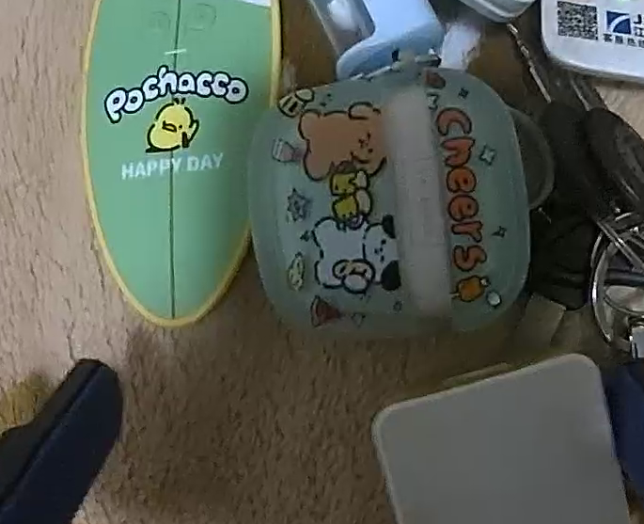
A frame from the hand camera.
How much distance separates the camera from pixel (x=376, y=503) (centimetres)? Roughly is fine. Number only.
13
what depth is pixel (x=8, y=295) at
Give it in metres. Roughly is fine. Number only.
0.15
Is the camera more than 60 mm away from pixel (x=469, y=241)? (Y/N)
Y
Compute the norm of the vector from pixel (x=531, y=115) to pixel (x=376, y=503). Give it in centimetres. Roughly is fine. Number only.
10
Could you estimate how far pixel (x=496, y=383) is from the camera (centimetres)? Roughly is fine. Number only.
11
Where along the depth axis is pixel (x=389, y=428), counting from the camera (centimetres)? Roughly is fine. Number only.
11
